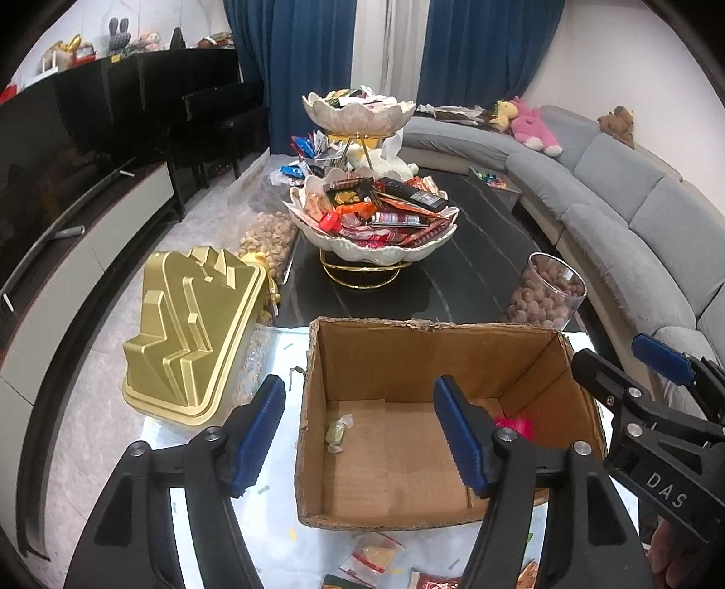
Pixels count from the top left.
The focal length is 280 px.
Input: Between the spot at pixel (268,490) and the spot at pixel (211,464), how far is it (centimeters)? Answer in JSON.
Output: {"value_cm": 24.1}
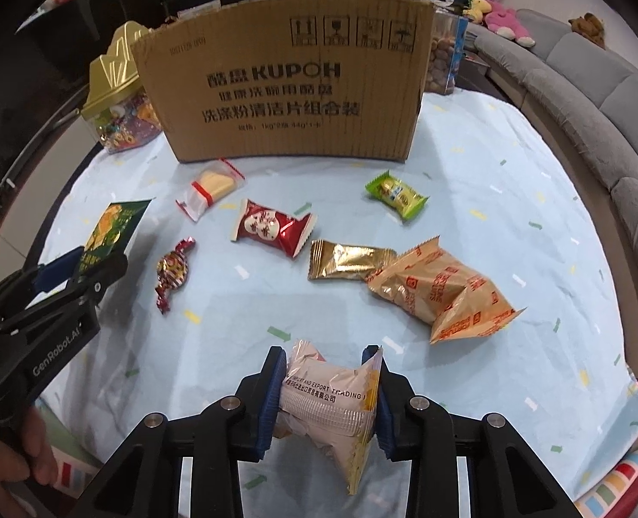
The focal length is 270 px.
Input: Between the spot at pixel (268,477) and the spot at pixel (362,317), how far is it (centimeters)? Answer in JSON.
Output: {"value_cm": 11.2}
